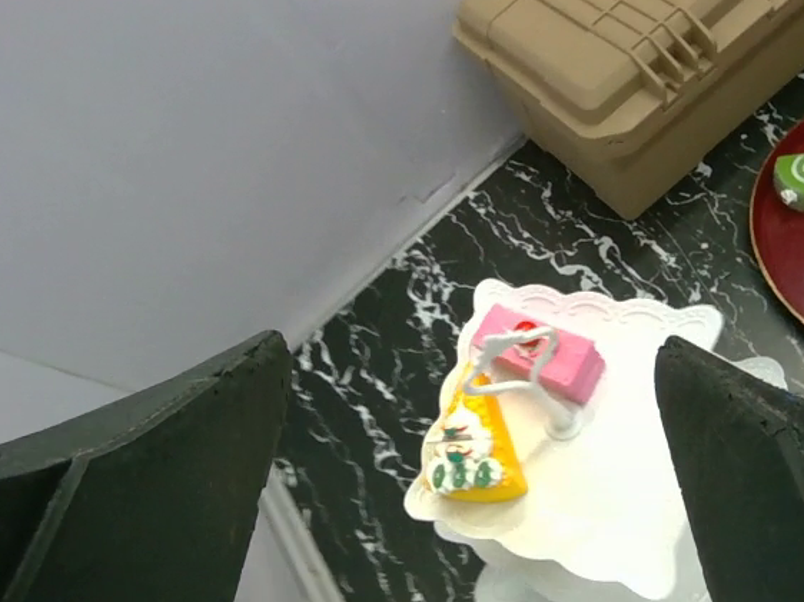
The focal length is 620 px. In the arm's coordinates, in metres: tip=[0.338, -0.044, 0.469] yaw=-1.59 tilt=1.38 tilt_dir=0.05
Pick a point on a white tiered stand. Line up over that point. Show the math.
White tiered stand: at (585, 544)
Where the gripper would land: (601, 478)
Error right in the image ≈ -0.010 m
Error up in the image ≈ -0.031 m
Image right, in the arm's axes = (cos(yaw), sin(yaw)) = (cos(-1.59), sin(-1.59)) = (-0.019, -1.000)
Image up, in the arm's axes = (-sin(yaw), cos(yaw)) = (1.000, -0.019)
Move = error right × image right + error up × image up = -0.010 × (-0.019, -1.000) + (-0.031) × (1.000, -0.019) = (-0.031, 0.011) m
Goal = tip + move = (0.338, -0.044) + (-0.031, 0.011) = (0.307, -0.033) m
Distance to move = √((-0.031)² + 0.011²) = 0.033 m
Lined up already (within 0.02 m)? 0.033 ≥ 0.02, so no
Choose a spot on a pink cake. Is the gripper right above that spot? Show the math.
Pink cake: at (572, 371)
Where the gripper would land: (601, 478)
Error right in the image ≈ -0.007 m
Error up in the image ≈ 0.050 m
Image right, in the arm's axes = (cos(yaw), sin(yaw)) = (cos(-1.59), sin(-1.59)) = (-0.019, -1.000)
Image up, in the arm's axes = (-sin(yaw), cos(yaw)) = (1.000, -0.019)
Move = error right × image right + error up × image up = -0.007 × (-0.019, -1.000) + 0.050 × (1.000, -0.019) = (0.050, 0.006) m
Goal = tip + move = (0.338, -0.044) + (0.050, 0.006) = (0.388, -0.038) m
Distance to move = √(0.050² + 0.006²) = 0.050 m
Lined up (within 0.02 m)? 0.050 ≥ 0.02, so no
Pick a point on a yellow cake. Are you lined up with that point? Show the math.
Yellow cake: at (471, 465)
Where the gripper would land: (601, 478)
Error right in the image ≈ -0.060 m
Error up in the image ≈ 0.005 m
Image right, in the arm's axes = (cos(yaw), sin(yaw)) = (cos(-1.59), sin(-1.59)) = (-0.019, -1.000)
Image up, in the arm's axes = (-sin(yaw), cos(yaw)) = (1.000, -0.019)
Move = error right × image right + error up × image up = -0.060 × (-0.019, -1.000) + 0.005 × (1.000, -0.019) = (0.006, 0.060) m
Goal = tip + move = (0.338, -0.044) + (0.006, 0.060) = (0.344, 0.016) m
Distance to move = √(0.006² + 0.060²) = 0.060 m
Lined up (within 0.02 m)? 0.060 ≥ 0.02, so no
